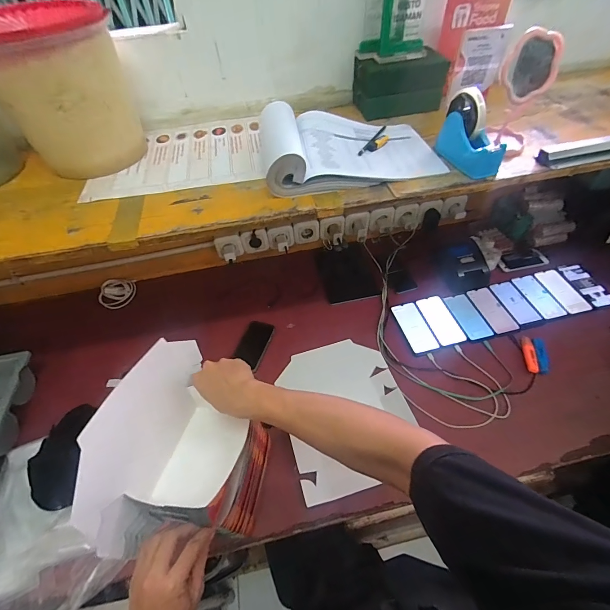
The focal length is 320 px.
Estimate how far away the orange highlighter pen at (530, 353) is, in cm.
81.2
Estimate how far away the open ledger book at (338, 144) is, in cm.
63.9
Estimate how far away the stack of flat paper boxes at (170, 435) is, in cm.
51.1
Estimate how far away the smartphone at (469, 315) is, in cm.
90.8
